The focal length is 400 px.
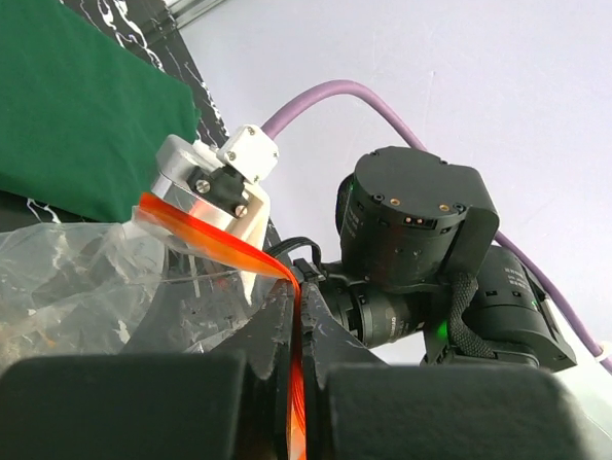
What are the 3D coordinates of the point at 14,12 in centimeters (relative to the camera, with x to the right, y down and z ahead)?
(-24.9, -18.5, 34.2)

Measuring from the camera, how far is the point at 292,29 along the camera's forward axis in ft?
2.113

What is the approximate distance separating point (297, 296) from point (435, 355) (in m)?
0.136

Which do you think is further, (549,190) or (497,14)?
(549,190)

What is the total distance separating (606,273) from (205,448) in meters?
0.812

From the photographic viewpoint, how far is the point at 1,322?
0.259 metres

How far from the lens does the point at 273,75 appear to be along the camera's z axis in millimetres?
677

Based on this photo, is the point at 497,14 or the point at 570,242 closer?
the point at 497,14

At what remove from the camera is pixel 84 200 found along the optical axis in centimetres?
35.0

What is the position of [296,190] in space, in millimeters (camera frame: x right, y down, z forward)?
(-17, -72, 743)

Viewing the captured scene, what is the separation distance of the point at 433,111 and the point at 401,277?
1.664 feet

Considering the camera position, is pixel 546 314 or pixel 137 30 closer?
pixel 546 314

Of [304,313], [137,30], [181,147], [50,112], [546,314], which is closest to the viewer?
[304,313]

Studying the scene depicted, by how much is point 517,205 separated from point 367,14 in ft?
1.269

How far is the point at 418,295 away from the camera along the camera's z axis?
0.772 feet

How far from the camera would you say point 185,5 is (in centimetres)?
64.8

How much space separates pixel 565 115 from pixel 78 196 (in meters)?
0.648

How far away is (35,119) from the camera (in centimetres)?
32.7

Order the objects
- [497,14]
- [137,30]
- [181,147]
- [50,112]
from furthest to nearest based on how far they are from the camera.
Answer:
[497,14] → [137,30] → [50,112] → [181,147]

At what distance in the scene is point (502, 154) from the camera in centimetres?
63.8

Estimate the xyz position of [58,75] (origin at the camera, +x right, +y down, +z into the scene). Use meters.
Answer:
(-0.227, -0.141, 0.365)

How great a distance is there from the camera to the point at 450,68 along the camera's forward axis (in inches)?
24.24

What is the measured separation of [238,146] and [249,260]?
0.153 feet
